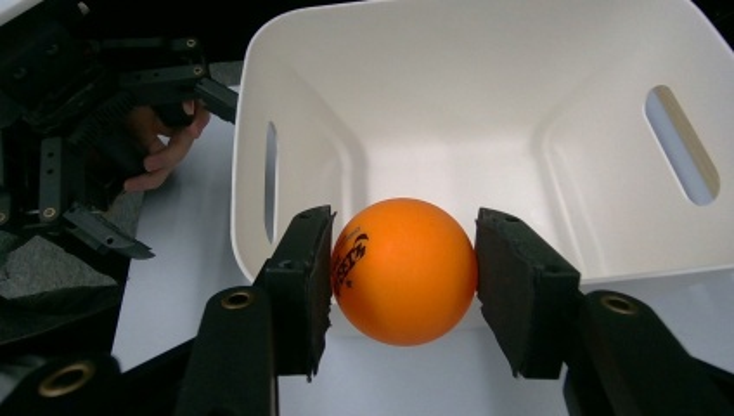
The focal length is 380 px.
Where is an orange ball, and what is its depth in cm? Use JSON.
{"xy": [404, 271], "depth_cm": 8.0}
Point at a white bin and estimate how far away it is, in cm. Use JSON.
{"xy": [483, 96], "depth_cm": 30.4}
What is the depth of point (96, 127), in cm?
21.6
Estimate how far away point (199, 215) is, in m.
0.338
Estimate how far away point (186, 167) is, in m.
0.361
